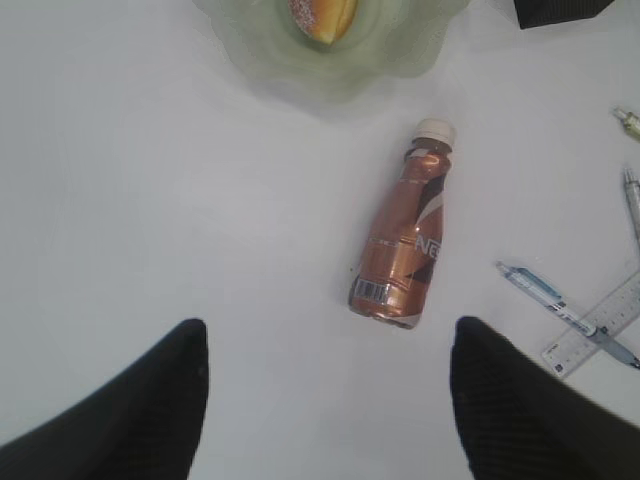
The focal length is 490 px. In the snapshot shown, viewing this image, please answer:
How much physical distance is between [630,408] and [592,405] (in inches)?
16.28

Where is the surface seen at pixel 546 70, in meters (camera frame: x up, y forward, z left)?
(0.135, 0.437, -0.198)

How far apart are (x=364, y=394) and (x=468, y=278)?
0.13 metres

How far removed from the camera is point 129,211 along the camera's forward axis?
414 mm

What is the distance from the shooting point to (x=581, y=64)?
0.44 meters

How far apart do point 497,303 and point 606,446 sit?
14.45 inches

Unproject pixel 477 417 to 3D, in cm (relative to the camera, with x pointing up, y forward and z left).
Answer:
(-4.0, 10.2, -3.2)

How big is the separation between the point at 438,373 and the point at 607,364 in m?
0.14

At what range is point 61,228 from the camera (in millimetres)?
412

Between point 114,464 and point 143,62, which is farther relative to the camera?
point 143,62

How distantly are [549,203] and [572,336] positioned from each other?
0.11 meters

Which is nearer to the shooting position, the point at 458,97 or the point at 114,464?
the point at 114,464

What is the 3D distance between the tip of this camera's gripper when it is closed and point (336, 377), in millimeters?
303

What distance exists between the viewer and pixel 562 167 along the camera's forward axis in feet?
1.41

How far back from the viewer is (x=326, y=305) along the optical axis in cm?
41.3

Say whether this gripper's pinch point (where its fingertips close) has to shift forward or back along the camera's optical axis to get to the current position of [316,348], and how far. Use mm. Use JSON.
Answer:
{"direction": "forward", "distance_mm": 289}

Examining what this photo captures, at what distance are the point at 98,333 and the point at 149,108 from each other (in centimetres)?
19.2

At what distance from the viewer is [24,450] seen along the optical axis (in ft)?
0.22

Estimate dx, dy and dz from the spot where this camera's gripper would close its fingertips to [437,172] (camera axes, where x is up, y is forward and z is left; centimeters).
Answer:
(7.1, 26.1, -8.8)

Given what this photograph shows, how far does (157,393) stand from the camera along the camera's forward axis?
0.09 metres

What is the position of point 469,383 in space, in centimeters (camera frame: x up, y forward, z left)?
(-3.4, 10.6, -3.2)

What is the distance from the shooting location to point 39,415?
39.8 cm

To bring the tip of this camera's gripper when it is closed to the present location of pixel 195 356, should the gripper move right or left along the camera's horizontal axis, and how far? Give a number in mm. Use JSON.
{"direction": "left", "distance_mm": 30}

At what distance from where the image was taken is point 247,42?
0.42 m

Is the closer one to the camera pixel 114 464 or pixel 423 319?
pixel 114 464
